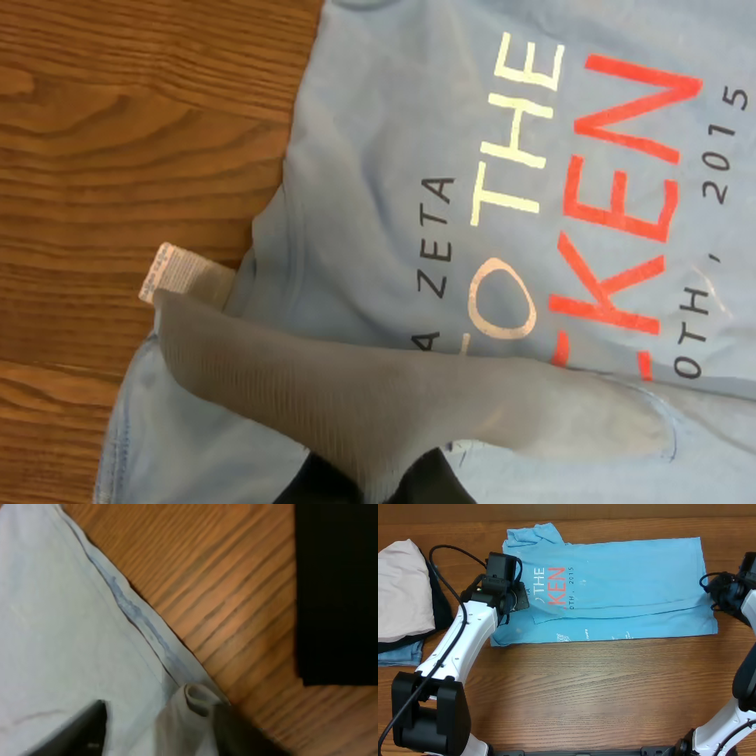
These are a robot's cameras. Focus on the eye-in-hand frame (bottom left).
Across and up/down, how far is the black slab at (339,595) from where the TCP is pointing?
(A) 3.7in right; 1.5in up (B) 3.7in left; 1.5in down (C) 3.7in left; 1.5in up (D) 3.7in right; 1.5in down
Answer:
(A)
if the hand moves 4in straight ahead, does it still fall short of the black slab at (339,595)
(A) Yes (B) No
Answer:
(B)
